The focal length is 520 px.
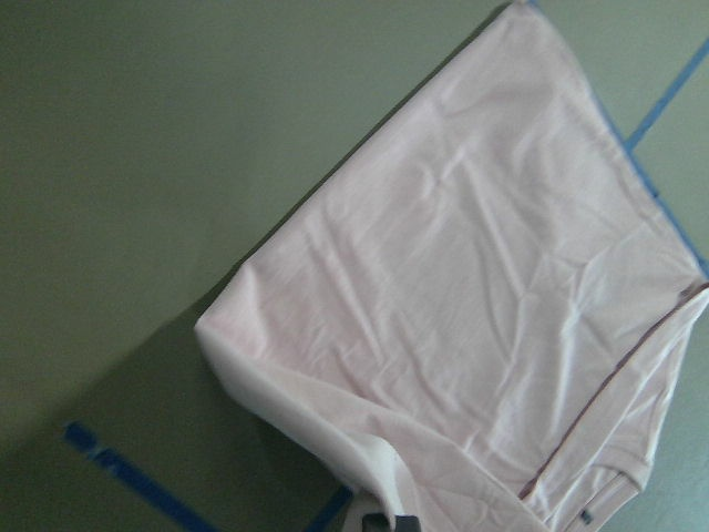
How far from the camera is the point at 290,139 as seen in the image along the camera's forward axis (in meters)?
0.33

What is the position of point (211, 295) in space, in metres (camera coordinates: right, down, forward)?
(-0.086, 0.016, 0.310)

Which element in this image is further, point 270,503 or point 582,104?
point 582,104

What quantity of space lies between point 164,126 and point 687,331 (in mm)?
443

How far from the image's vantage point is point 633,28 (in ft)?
1.39

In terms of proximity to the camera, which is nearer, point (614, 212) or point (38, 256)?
point (38, 256)

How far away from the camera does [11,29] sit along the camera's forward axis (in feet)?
0.89

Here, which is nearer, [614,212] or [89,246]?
[89,246]

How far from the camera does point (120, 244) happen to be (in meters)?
0.29

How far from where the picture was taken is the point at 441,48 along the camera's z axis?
14.24 inches

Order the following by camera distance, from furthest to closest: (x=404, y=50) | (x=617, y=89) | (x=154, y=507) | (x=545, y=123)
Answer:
1. (x=617, y=89)
2. (x=545, y=123)
3. (x=404, y=50)
4. (x=154, y=507)

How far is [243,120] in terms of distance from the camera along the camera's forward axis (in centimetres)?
31.6

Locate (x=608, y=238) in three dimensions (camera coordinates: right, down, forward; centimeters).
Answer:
(20.3, -2.4, 41.3)

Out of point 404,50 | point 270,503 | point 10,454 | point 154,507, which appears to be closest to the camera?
point 10,454

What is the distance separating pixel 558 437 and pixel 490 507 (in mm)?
78

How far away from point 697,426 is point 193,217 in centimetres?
46.2

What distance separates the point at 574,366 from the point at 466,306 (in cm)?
10.9

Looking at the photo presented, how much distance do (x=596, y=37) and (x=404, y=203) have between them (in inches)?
8.67

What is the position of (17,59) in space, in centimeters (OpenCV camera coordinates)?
(-18.1, -11.2, 27.4)

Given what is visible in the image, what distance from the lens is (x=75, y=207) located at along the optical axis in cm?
28.5

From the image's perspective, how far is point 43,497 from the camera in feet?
0.92

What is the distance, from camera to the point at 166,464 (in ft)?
0.99

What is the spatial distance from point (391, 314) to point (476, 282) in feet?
0.23
